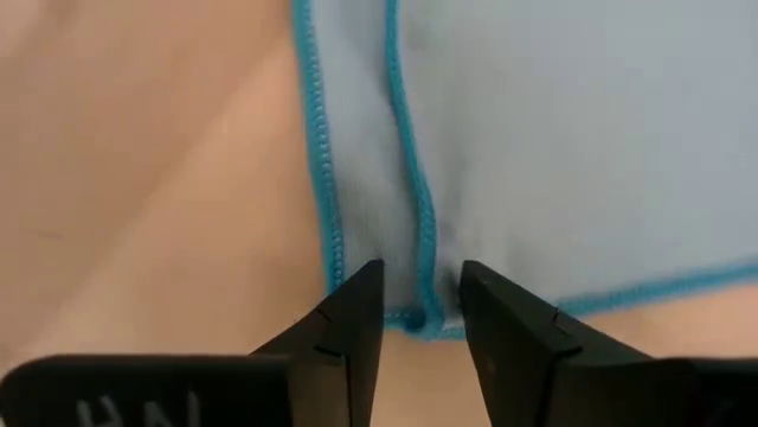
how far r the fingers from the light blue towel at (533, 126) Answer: 2.4in
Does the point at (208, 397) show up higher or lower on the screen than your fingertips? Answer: lower
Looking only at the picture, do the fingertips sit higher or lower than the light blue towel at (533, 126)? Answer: lower
